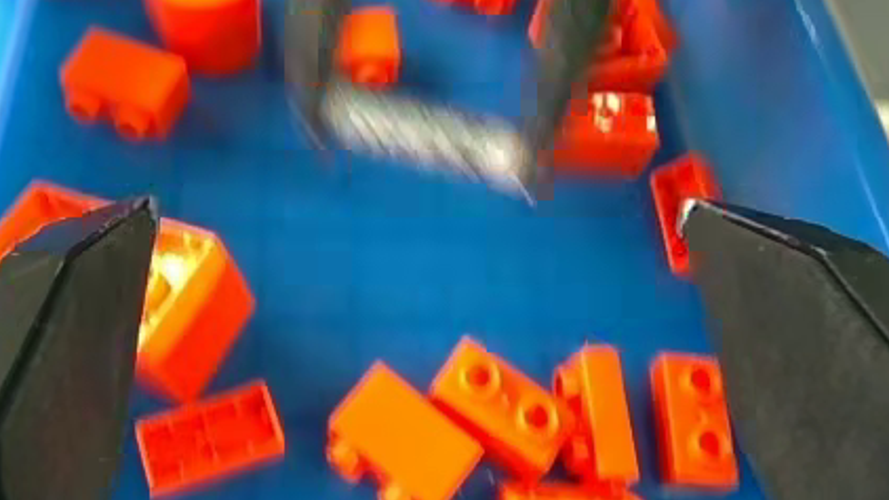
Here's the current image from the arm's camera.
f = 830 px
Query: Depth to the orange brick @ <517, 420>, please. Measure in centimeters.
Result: 17.6 cm.
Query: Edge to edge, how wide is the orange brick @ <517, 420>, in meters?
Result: 0.017 m.
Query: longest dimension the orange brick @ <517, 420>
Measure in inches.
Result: 1.2 in.
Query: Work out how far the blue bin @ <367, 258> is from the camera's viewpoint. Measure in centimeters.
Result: 21.3 cm.
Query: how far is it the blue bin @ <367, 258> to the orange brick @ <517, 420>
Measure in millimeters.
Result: 58 mm.
